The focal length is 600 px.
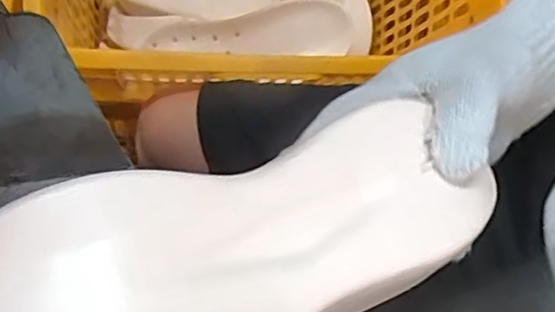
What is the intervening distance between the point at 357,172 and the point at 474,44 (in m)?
0.113

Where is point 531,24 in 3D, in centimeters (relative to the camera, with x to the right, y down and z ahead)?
(13.7, -7.1, 35.4)

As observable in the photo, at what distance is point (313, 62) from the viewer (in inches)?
23.39

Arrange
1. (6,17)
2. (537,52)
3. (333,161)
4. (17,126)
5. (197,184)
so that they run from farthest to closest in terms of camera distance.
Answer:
(17,126), (6,17), (537,52), (333,161), (197,184)

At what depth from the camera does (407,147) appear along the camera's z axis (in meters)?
0.313

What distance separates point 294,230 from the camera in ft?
0.922

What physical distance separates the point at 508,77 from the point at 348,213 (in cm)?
11.7

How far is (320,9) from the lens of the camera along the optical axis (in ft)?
2.597

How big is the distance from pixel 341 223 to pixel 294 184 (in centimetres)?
2.9

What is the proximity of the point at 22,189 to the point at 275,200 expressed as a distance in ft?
1.432

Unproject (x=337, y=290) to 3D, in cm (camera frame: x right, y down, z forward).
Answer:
(2.7, 6.1, 27.4)

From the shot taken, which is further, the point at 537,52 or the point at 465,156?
the point at 537,52

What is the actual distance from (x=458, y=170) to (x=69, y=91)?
342 mm

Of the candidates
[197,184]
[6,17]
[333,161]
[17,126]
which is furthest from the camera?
[17,126]

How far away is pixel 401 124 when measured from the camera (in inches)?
12.48

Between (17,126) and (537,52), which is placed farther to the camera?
(17,126)

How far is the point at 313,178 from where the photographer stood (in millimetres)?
294

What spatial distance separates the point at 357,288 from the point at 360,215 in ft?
0.117

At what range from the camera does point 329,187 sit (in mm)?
295

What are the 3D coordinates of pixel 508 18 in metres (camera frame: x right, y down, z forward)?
(0.128, -0.076, 0.363)

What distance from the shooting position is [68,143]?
0.578 m

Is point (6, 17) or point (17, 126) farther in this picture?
point (17, 126)

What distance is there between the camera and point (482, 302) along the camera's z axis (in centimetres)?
40.8
